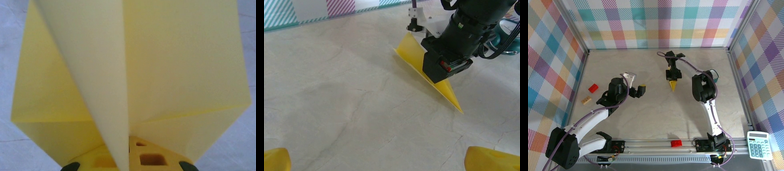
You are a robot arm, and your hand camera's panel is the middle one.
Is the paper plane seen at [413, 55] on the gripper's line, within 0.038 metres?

nope

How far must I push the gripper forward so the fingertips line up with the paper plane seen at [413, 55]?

approximately 30.4 centimetres

